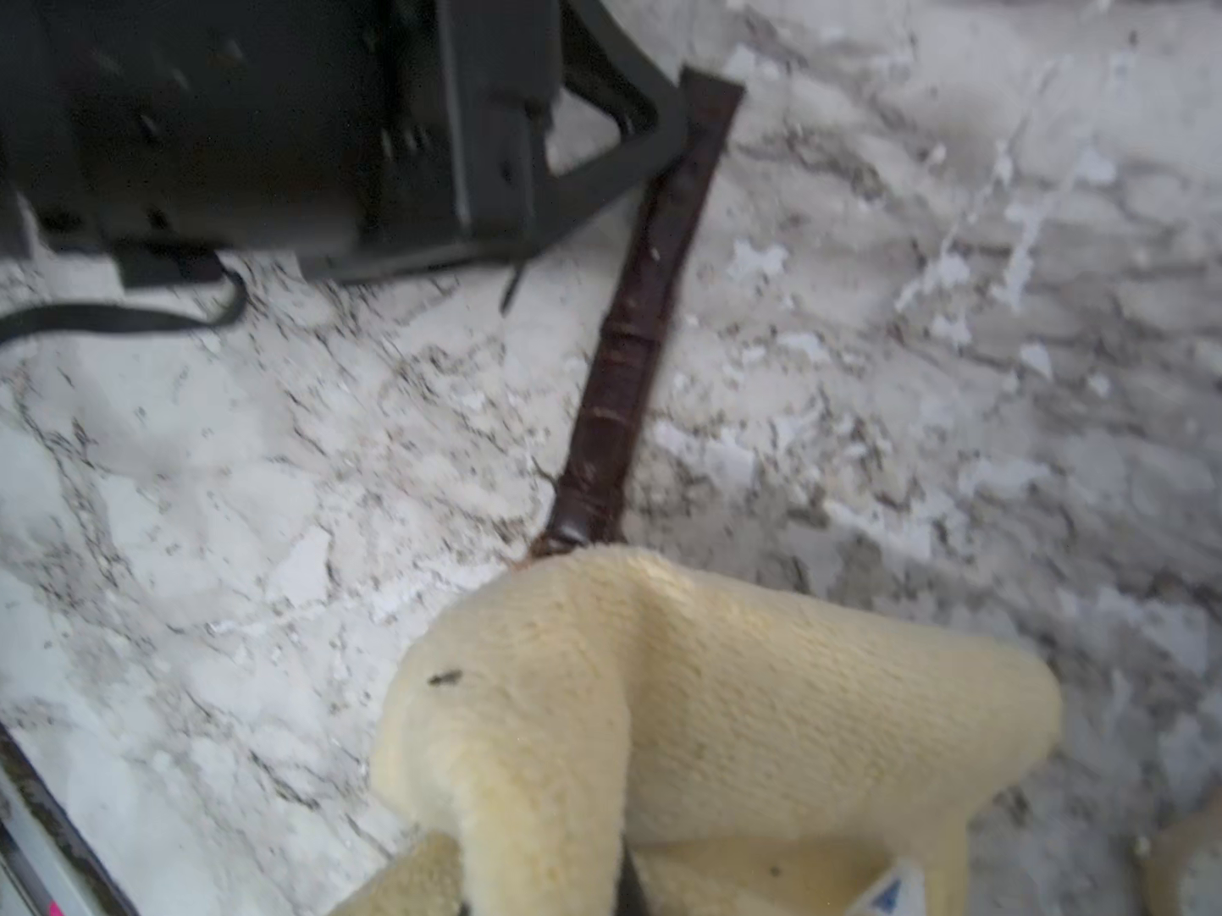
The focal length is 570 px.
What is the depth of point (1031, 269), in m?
0.140
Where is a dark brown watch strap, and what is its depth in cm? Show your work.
Location: (585, 513)
Endpoints: (608, 312), (668, 331)
Span in pixels = √((668 - 608)² + (331 - 312)²) = 63 px
Real span ≈ 1.7 cm
Distance from the camera = focal length × real span / span in pixels = 570 × 1.7 / 63 = 15.4 cm
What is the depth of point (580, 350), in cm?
16.9
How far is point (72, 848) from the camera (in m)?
0.193
